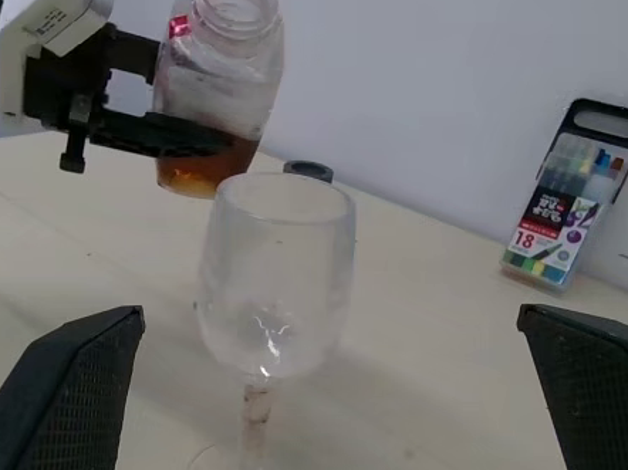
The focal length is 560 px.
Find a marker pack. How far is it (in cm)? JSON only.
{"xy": [571, 195], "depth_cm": 55.3}
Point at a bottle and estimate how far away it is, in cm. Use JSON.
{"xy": [216, 78], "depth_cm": 25.7}
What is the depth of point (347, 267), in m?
0.233
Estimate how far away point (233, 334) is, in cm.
22.8
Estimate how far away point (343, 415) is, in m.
0.363
